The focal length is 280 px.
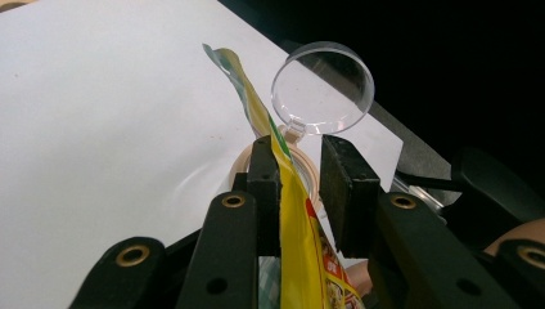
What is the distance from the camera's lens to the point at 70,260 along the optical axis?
8.96 inches

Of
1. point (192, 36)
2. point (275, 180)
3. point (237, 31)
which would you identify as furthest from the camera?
point (237, 31)

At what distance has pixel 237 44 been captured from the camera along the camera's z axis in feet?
1.398

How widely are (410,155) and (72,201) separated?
5.304 feet

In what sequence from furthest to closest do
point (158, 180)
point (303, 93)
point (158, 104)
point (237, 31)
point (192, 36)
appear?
point (237, 31) → point (192, 36) → point (158, 104) → point (158, 180) → point (303, 93)

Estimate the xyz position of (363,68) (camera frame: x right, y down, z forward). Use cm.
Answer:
(6.6, -6.1, 19.9)

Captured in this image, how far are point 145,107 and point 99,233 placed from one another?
144 mm

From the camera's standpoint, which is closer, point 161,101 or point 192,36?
point 161,101

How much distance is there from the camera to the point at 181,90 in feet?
1.140

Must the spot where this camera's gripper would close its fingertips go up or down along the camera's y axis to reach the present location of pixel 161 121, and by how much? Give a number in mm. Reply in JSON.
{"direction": "up", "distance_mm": 44}

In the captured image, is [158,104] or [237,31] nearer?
[158,104]

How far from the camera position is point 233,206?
7.0cm

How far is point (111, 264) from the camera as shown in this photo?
5.6 centimetres

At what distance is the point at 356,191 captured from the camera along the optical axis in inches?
3.01

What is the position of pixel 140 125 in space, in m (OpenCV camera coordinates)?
(-0.144, -0.031, 0.306)

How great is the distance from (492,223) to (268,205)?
0.439m

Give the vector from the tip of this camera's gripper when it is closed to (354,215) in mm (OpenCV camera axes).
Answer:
(13, 11, -34)

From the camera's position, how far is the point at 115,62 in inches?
12.96

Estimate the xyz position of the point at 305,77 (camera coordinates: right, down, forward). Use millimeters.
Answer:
(27, -60, 220)

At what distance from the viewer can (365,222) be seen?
0.080 metres

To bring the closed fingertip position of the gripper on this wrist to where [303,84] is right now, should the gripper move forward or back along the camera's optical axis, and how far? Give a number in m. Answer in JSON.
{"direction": "forward", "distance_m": 0.112}

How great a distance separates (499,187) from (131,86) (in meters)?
0.491

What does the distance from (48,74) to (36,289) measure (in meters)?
0.212

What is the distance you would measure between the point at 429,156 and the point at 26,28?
1.670m

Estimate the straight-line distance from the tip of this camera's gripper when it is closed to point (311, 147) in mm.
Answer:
279

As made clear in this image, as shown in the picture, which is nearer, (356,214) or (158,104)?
(356,214)

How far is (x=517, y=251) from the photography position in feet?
0.200
